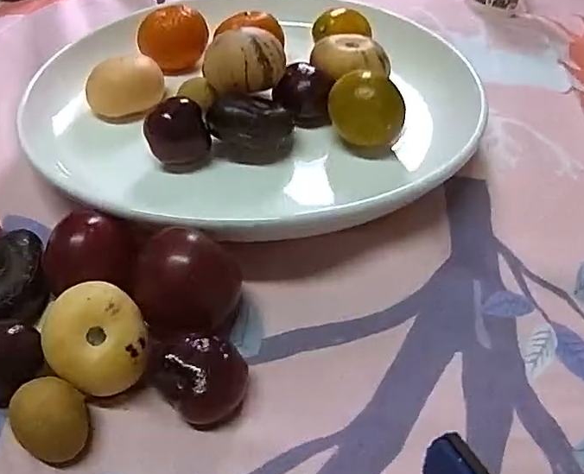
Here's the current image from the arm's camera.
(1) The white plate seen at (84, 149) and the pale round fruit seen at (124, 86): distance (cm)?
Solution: 4.3 cm
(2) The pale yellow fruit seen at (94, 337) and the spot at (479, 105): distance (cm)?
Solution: 21.5 cm
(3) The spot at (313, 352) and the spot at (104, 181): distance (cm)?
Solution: 13.6 cm
